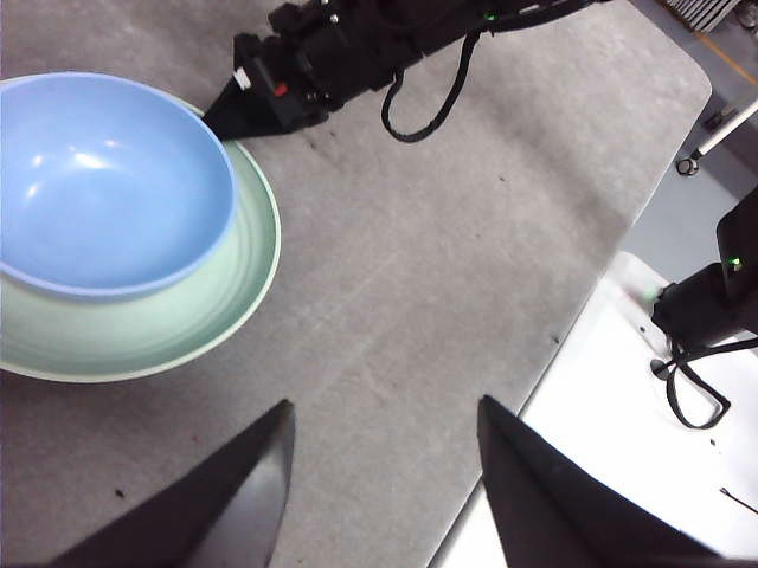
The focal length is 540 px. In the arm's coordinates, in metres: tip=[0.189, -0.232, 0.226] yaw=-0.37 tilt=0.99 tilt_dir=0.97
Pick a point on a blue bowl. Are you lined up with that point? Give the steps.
Blue bowl: pixel (101, 179)
Going straight down, the gripper lands at: (259, 548)
Gap right in the image ≈ -0.122 m
Gap up in the image ≈ 0.181 m
Image right, in the arm's axes = (cos(yaw), sin(yaw)) = (cos(-0.37), sin(-0.37)) = (0.932, -0.362)
Image up, in the arm's axes = (-sin(yaw), cos(yaw)) = (0.362, 0.932)
Move = gap right × image right + gap up × image up = -0.122 × (0.932, -0.362) + 0.181 × (0.362, 0.932) = (-0.048, 0.213) m
Goal = tip + move = (0.189, -0.232) + (-0.048, 0.213) = (0.141, -0.019) m
Length of the move = √((-0.048)² + 0.213²) = 0.218 m
Lined up (within 0.02 m)? 0.218 ≥ 0.02, so no
